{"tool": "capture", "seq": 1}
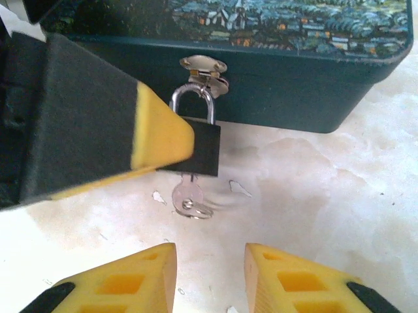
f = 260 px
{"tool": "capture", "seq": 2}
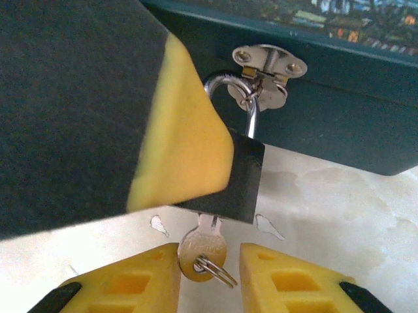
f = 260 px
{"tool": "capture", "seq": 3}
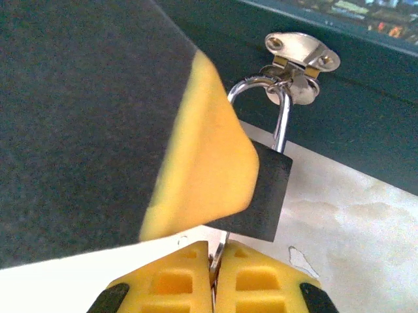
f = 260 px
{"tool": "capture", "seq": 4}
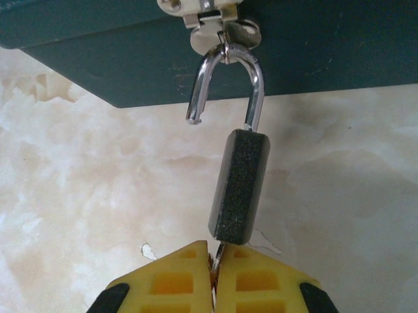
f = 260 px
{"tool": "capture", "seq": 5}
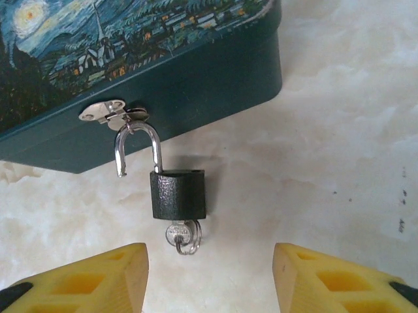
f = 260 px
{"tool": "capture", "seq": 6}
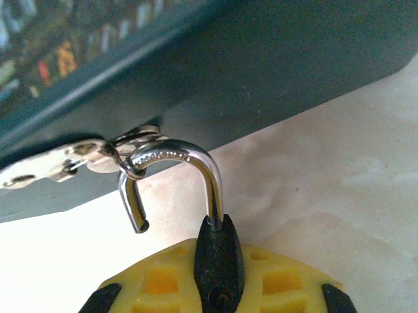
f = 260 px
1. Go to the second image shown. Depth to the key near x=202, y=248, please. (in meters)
0.085 meters.
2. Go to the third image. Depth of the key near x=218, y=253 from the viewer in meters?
0.080 meters.
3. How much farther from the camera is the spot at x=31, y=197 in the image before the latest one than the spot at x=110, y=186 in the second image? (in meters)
0.165 meters.
